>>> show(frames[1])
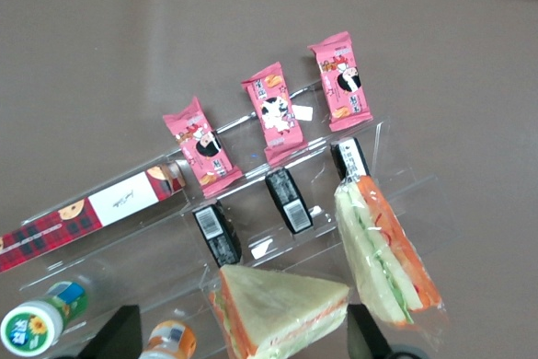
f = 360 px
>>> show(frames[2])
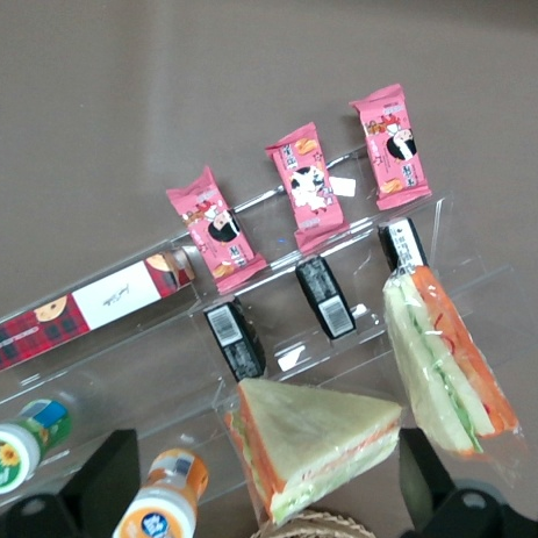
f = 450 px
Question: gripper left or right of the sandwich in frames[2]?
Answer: Left.

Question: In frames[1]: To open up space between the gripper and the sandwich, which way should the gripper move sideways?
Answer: Left.

